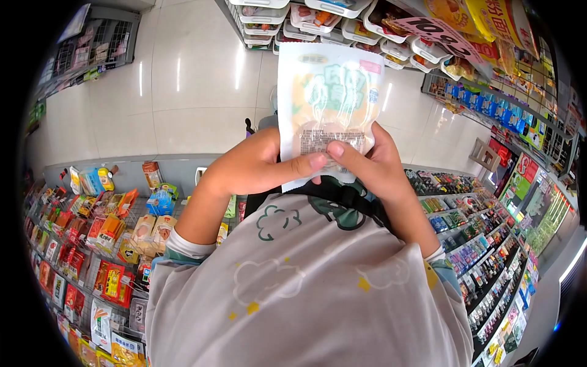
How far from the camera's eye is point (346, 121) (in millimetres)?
183

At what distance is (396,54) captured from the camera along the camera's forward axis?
0.47 m

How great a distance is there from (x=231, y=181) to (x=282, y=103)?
0.335ft

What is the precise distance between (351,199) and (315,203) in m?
0.06

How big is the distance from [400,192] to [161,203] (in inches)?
51.31

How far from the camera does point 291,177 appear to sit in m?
0.19

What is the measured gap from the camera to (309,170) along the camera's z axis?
186mm

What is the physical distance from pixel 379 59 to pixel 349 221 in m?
0.21

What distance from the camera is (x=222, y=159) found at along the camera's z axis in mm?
214

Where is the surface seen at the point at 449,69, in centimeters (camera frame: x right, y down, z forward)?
(44.7, -36.0, 37.5)

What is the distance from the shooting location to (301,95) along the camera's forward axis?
0.16 m

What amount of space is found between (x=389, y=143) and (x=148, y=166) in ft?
4.85

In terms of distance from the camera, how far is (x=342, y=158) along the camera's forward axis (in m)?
0.19

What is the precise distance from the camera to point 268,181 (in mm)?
193

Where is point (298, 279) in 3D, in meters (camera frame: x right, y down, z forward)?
(-0.009, 0.096, 0.172)

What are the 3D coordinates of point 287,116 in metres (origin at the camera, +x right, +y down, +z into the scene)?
(-0.019, -0.065, 0.170)

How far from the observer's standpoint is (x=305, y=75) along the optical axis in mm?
152
